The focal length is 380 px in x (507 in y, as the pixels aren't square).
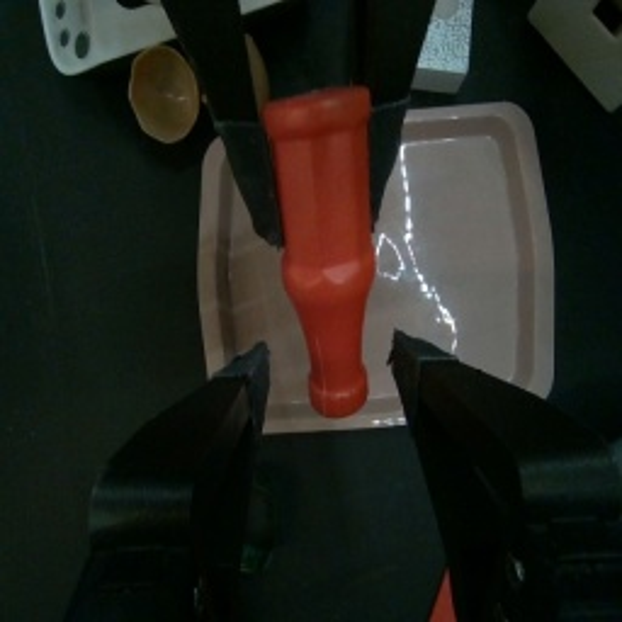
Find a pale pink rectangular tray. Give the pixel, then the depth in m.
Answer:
(499, 244), 0.257 m

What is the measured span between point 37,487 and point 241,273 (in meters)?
0.18

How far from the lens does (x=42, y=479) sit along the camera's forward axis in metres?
0.26

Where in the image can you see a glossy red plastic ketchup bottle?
(319, 239)

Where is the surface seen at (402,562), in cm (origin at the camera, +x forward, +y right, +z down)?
(24.6, 5.8, 12.3)

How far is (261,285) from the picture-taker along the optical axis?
0.26 meters

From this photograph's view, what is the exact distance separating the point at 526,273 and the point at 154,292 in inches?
9.92

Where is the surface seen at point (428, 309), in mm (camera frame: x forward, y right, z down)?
(256, 78, 0)

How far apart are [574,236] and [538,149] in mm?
51

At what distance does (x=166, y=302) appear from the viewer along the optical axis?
265 mm

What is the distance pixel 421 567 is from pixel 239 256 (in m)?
0.20

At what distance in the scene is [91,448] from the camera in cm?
25.9

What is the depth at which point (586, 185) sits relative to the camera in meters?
0.26

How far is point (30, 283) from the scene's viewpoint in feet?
0.88

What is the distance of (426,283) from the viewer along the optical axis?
0.26m

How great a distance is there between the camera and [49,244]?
0.889ft
